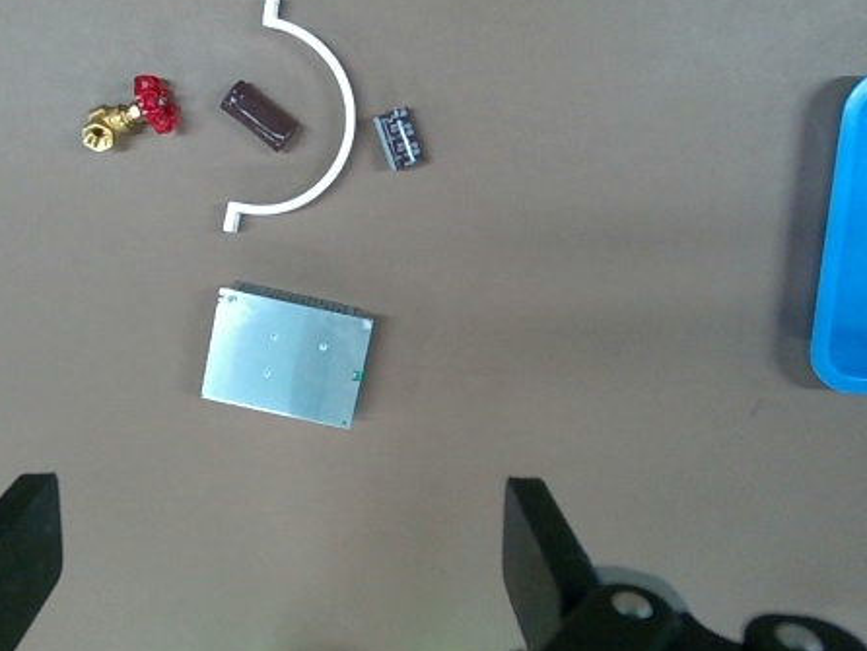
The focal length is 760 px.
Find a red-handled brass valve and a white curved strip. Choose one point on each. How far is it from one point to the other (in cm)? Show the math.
Red-handled brass valve: at (152, 107), depth: about 60.2 cm
White curved strip: at (273, 20), depth: about 60.8 cm
Difference in the image plane: about 12.0 cm
Depth difference = 60.8 - 60.2 = 0.6 cm
Straight-line distance = sqrt(difference in the image plane^2 + depth difference^2) = sqrt(12.0^2 + 0.6^2) = 12.0 cm
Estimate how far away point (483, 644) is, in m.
0.700
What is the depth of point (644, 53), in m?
0.618
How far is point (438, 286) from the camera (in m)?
0.655
